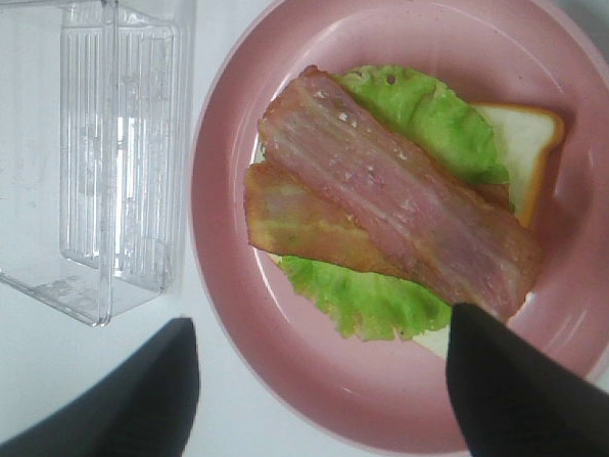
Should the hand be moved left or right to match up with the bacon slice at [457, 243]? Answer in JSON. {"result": "right"}
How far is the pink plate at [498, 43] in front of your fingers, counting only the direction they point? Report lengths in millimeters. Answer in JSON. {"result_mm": 106}
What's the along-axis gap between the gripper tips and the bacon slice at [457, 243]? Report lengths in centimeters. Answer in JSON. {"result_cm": 7.0}
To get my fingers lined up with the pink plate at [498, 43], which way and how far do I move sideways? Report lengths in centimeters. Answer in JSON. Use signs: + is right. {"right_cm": 7.4}
